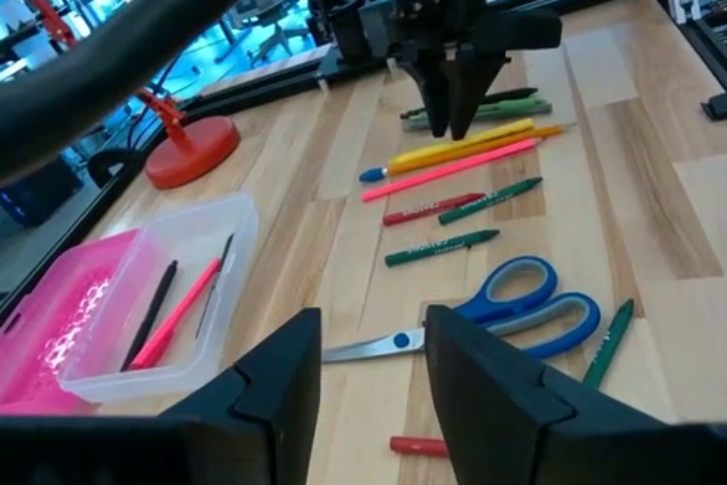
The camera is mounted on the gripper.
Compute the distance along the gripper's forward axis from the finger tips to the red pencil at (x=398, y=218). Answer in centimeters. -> 30.0 cm
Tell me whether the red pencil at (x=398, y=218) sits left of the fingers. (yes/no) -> no
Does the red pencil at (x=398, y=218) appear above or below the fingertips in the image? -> above
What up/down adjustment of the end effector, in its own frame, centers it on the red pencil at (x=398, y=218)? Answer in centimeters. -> 6.2 cm down
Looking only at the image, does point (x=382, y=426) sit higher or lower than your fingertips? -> lower
